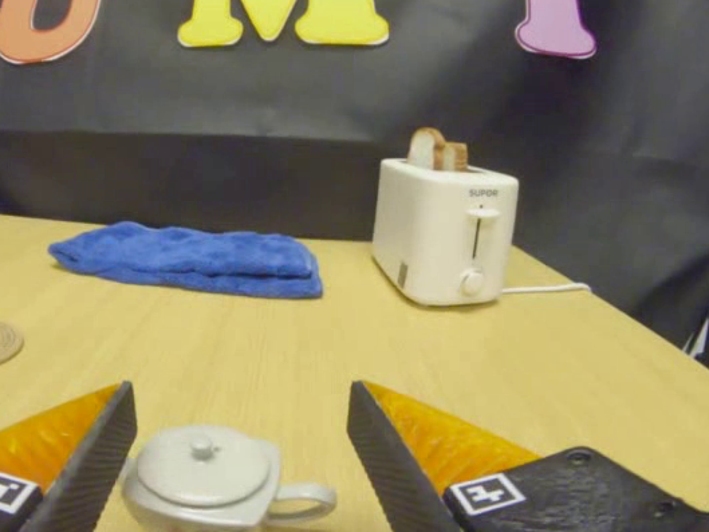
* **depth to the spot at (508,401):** 32.3 centimetres
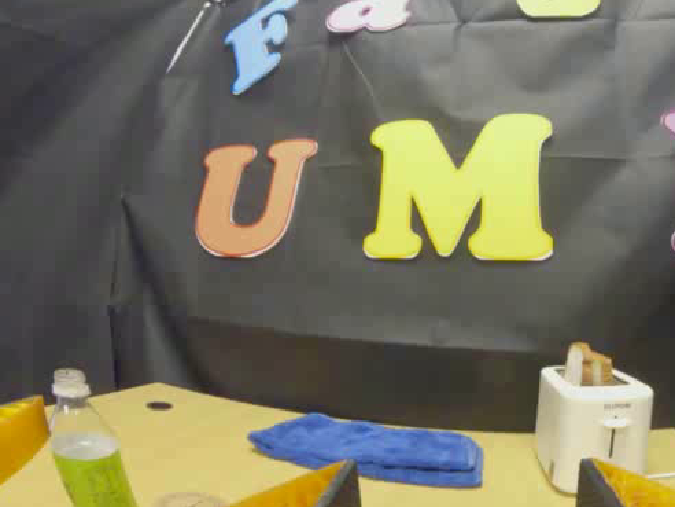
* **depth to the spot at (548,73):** 74.0 centimetres
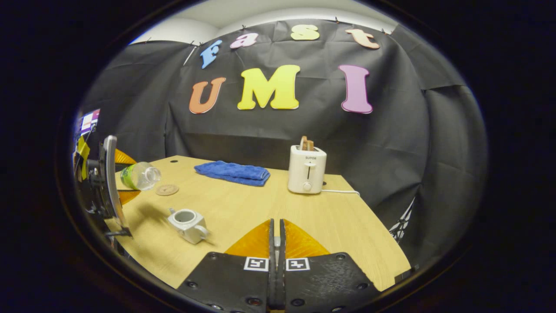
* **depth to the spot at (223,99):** 75.4 centimetres
